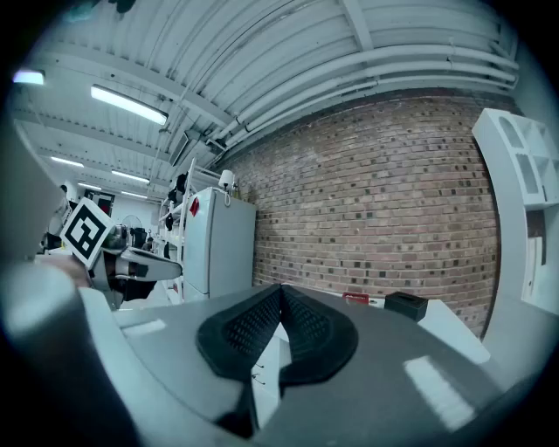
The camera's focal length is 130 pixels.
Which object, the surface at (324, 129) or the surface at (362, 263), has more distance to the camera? surface at (324, 129)
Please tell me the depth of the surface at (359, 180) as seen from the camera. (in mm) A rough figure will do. 890
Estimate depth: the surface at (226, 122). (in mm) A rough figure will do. 1542
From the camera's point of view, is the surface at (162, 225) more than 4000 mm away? No
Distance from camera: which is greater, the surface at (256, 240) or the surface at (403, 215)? surface at (256, 240)
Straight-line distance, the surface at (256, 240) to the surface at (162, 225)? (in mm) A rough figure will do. 2541
